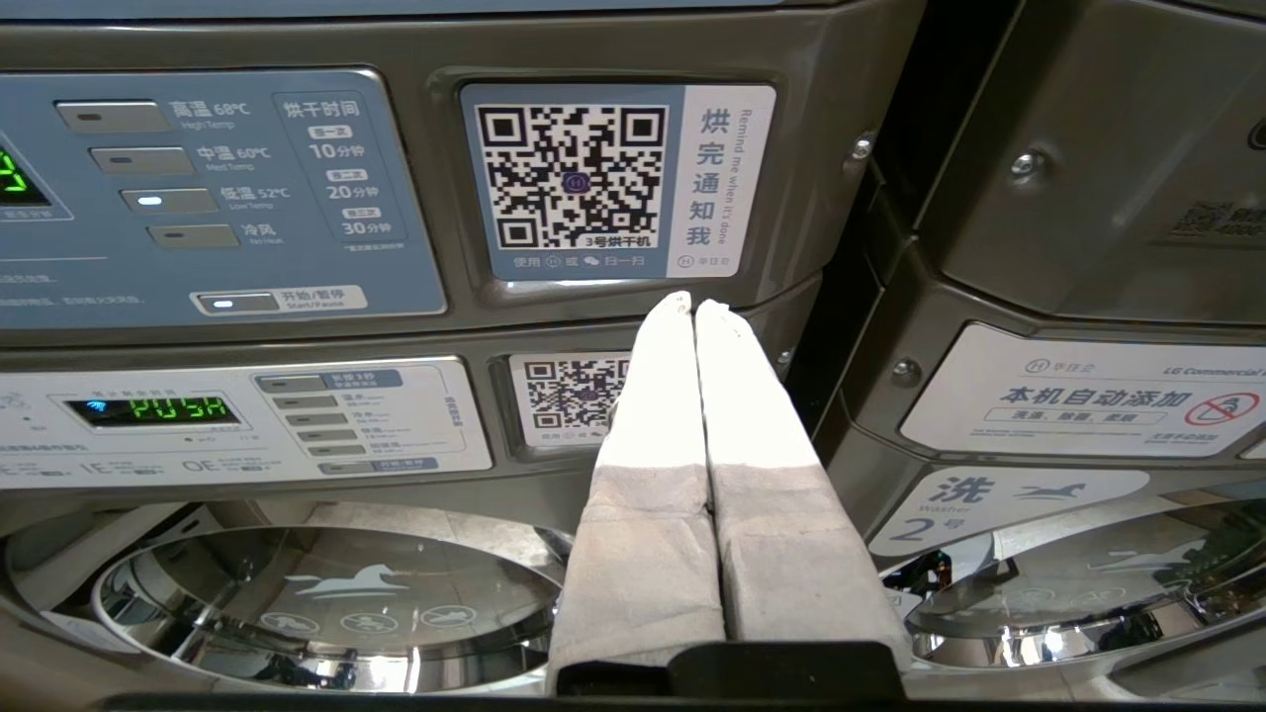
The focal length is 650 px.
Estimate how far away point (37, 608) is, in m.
0.550
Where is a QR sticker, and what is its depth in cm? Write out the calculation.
Location: (574, 154)
Edges: (487, 177), (662, 175)
Apparent size = sqrt((662 - 487)^2 + (177 - 175)^2) = 175 px
Actual size: about 6.0 cm
Depth = focal length * actual size / apparent size = 650 * 6.0 / 175 = 22.3 cm
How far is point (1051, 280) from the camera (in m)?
0.276
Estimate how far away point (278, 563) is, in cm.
52.2
